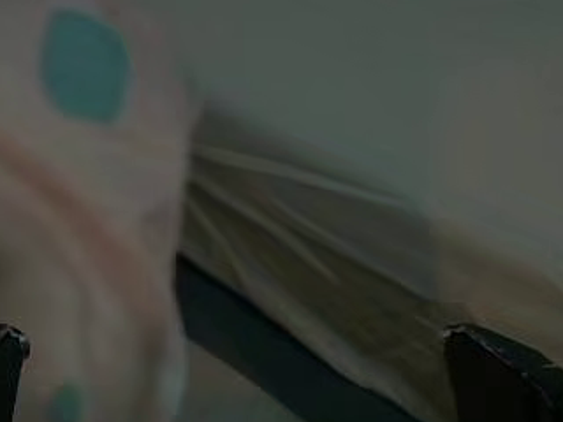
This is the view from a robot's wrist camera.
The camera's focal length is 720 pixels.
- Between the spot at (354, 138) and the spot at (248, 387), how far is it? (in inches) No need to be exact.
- 19 inches
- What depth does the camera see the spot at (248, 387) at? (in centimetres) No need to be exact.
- 85 centimetres
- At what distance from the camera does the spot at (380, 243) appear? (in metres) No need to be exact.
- 0.46 metres
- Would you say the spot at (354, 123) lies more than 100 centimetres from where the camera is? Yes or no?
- no
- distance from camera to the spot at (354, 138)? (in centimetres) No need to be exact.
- 45 centimetres
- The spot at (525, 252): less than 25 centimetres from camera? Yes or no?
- no
